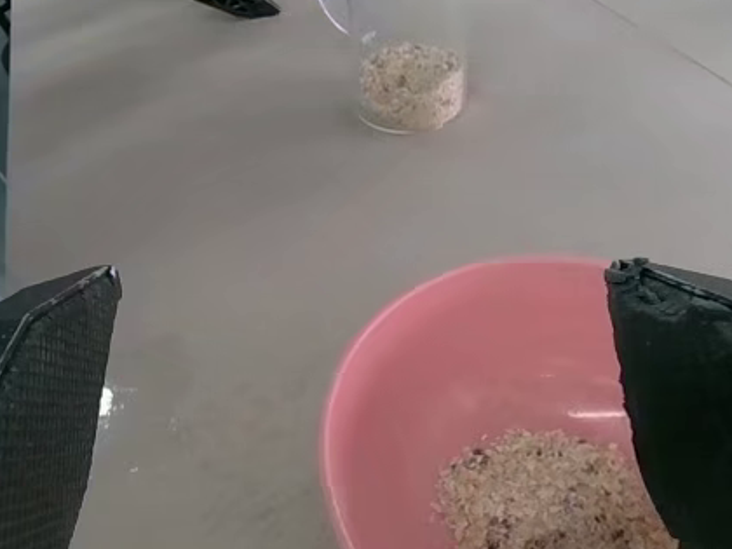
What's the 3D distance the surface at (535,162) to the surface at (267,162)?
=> 132 mm
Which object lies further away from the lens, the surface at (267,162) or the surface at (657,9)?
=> The surface at (657,9)
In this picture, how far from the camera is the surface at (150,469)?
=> 231 mm
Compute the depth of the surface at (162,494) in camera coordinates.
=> 225 mm
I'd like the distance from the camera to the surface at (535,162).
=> 332 mm
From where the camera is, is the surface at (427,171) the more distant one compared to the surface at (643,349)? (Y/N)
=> Y
